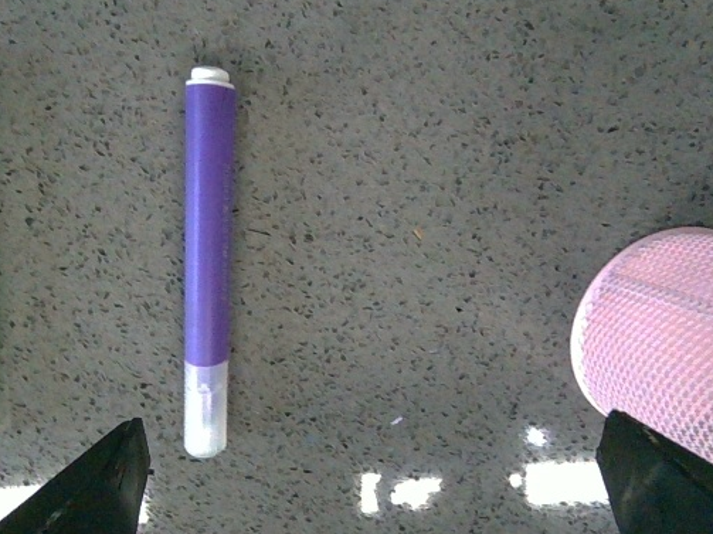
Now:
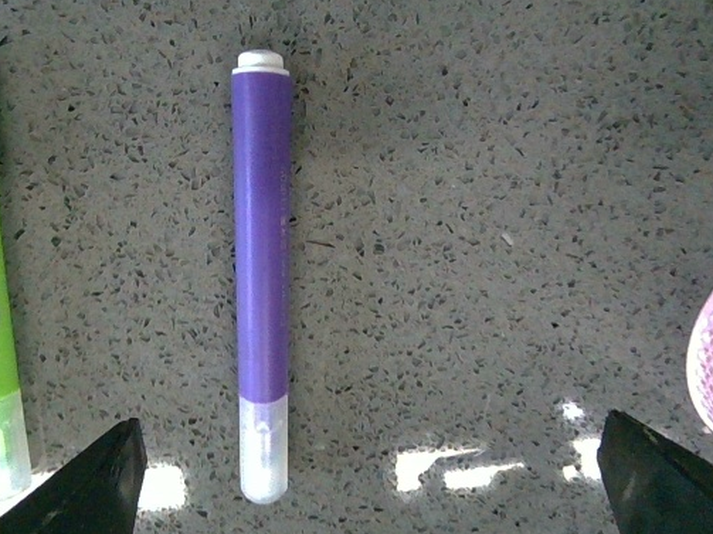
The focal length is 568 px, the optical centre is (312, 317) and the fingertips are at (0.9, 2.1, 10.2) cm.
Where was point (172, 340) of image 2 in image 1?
[128, 312]
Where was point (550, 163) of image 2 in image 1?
[453, 171]
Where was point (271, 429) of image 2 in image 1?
[211, 391]
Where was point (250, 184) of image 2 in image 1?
[198, 179]
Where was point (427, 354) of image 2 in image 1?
[350, 332]
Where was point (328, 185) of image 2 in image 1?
[266, 182]
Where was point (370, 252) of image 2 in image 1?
[301, 241]
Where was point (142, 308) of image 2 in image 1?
[103, 282]
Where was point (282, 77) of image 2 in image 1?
[228, 89]
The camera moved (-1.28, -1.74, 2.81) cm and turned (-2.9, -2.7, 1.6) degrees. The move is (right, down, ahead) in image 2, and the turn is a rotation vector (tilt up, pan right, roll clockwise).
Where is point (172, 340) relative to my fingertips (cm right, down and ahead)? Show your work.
Match in image 1: (128, 312)
Lens distortion: small
Without the rotation = (128, 312) rotated by (2.9, 2.7, -1.6) degrees = (156, 288)
Shift in y = 288 - 340 = -52 px
Pixels from centre = 288 - 317 = -29 px
Depth = (focal length * move down - pixels from centre * move ahead) / shift = (568 * (-1.74) - (-29) * 2.81) / (-52) = (-988.32 - (-81.49)) / (-52) = -906.83 / (-52) = 17.4 cm
Right of the camera = (x - centre x) * depth / focal length = (172 - 312) * 17.4 / 568 = -4.3 cm
Down from the camera = (y - centre y) * depth / focal length = (340 - 317) * 17.4 / 568 = 0.7 cm
From the fingertips = (right, down, depth) - fingertips = (-4.3, 0.7, 17.4) - (0.9, 2.1, 10.2) = (-5.2, -1.4, 7.2) cm
Between the fingers? no
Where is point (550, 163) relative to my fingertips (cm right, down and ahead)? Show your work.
Match in image 1: (453, 171)
Lens distortion: small
Without the rotation = (453, 171) rotated by (2.9, 2.7, -1.6) degrees = (479, 133)
Shift in x = 479 - 550 = -71 px
Pixels from centre = 479 - 312 = 167 px
Depth = (focal length * move right - pixels from centre * move ahead) / shift = (568 * (-1.28) - 167 * 2.81) / (-71) = (-727.04 - 469.27) / (-71) = -1196.31 / (-71) = 16.8 cm
Right of the camera = (x - centre x) * depth / focal length = (550 - 312) * 16.8 / 568 = 7.0 cm
Down from the camera = (y - centre y) * depth / focal length = (163 - 317) * 16.8 / 568 = -4.6 cm
From the fingertips = (right, down, depth) - fingertips = (7.0, -4.6, 16.8) - (0.9, 2.1, 10.2) = (6.1, -6.7, 6.6) cm
Between the fingers? no
